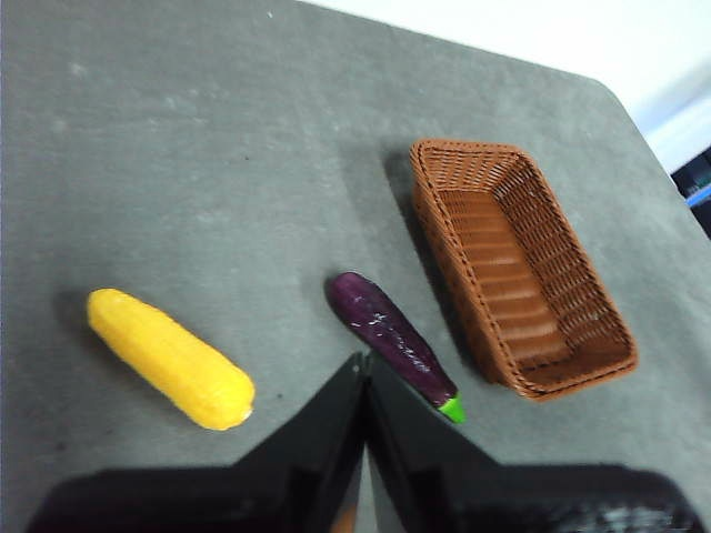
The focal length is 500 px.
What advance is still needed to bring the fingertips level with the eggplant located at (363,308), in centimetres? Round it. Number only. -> 28
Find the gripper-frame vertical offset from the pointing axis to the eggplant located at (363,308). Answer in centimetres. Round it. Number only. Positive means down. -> 11
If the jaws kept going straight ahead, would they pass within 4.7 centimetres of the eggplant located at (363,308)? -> no
